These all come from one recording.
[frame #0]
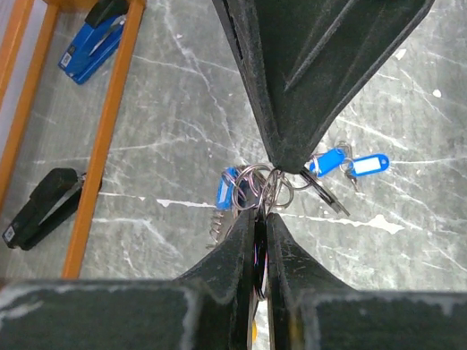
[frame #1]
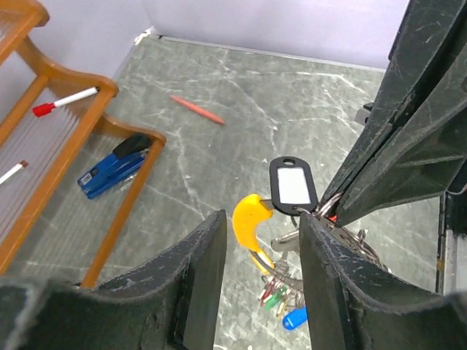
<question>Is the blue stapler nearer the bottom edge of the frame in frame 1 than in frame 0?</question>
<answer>Yes</answer>
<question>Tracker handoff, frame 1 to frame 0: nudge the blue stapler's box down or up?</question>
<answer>Up</answer>
